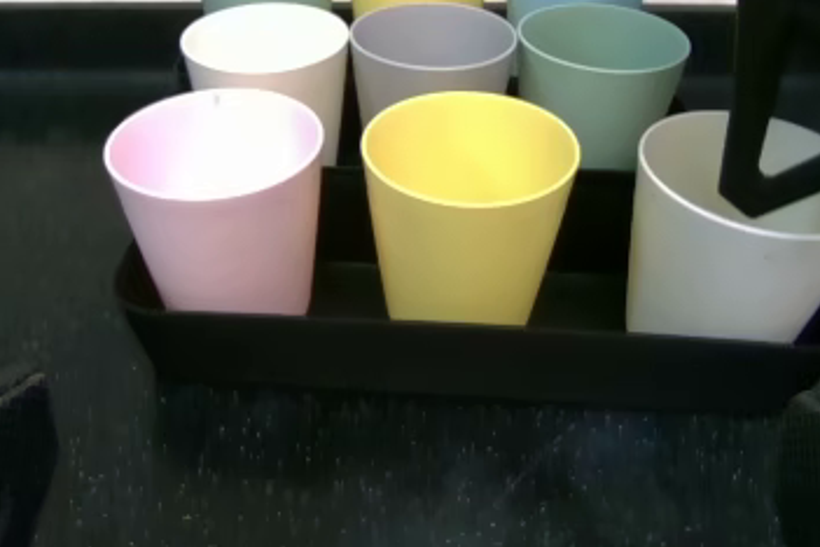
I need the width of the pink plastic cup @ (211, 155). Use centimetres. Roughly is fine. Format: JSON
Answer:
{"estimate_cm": 7}
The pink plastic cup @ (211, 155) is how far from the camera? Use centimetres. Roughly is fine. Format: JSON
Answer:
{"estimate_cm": 31}
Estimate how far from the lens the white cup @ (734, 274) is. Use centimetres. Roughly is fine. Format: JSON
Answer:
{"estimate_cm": 24}
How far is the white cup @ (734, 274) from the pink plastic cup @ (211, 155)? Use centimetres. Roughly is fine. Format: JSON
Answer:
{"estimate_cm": 20}
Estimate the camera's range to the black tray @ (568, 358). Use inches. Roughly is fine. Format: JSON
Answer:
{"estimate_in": 11}
